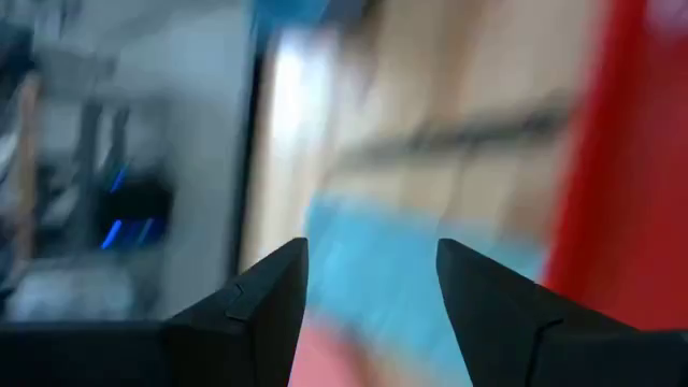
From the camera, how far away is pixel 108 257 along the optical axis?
244.7 cm

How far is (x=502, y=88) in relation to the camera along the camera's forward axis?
250 mm

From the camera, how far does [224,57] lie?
7.226 feet

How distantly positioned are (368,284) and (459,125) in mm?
160

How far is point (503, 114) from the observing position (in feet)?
0.817

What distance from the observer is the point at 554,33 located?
22.8 centimetres

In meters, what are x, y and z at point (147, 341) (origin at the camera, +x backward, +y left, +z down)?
(-0.035, 0.020, 0.015)

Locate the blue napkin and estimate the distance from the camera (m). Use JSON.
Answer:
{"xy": [387, 269], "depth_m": 0.308}

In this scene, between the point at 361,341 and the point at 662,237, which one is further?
the point at 361,341

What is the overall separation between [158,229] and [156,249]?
0.513ft

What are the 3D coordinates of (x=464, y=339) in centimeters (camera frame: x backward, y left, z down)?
(-8.9, -3.0, 3.7)

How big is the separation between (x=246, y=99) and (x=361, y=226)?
24.3cm

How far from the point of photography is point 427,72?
292mm

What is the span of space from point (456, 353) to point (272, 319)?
0.233 metres

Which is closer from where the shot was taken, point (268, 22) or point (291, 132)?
point (268, 22)

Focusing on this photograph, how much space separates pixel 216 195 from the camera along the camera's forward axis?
88.26 inches

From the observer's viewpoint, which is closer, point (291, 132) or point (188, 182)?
point (291, 132)

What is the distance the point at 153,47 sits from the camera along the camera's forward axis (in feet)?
9.012
